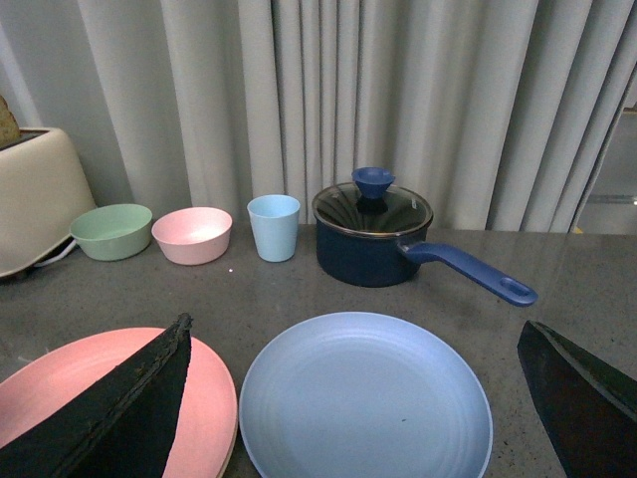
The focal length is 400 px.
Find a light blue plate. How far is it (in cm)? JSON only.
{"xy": [354, 393], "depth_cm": 38.7}
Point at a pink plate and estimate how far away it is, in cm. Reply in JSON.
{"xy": [50, 382], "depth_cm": 37.3}
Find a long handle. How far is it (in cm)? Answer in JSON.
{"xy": [519, 294], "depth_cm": 37.4}
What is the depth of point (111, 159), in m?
0.682
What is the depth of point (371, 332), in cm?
44.7
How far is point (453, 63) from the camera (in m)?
0.581
